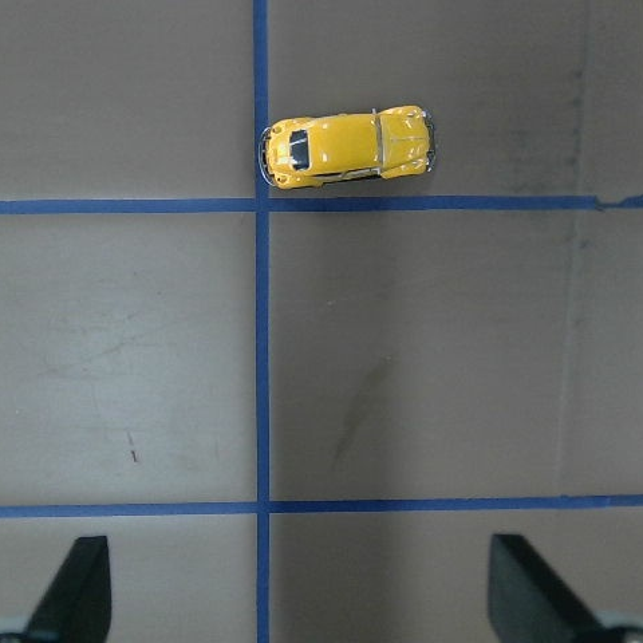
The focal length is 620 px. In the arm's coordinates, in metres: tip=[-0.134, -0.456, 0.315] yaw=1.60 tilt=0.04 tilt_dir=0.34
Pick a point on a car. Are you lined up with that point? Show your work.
Car: at (303, 153)
Going straight down, the gripper lands at: (265, 337)
Offset right in the image ≈ 0.026 m
Offset up in the image ≈ 0.134 m
Image right, in the arm's axes = (cos(yaw), sin(yaw)) = (cos(1.60), sin(1.60)) = (-0.029, 1.000)
Image up, in the arm's axes = (-sin(yaw), cos(yaw)) = (-1.000, -0.029)
Move = offset right · image right + offset up · image up = 0.026 · (-0.029, 1.000) + 0.134 · (-1.000, -0.029) = (-0.135, 0.022) m
New position = tip + move = (-0.134, -0.456) + (-0.135, 0.022) = (-0.269, -0.434) m
Distance to move = √((-0.135)² + 0.022²) = 0.137 m
Lined up (within 0.02 m)? 0.137 ≥ 0.02, so no
